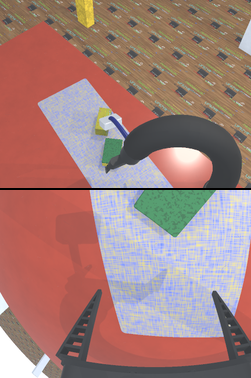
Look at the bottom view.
Query: sideways offset the sponge at (179, 190) vs gripper
I need it in inches.
Result: Estimate: 0.9 inches right.
Query: how far do the fingers have to go forward to get to the sponge at (179, 190)
I need it in inches.
Result: It's 2.9 inches.
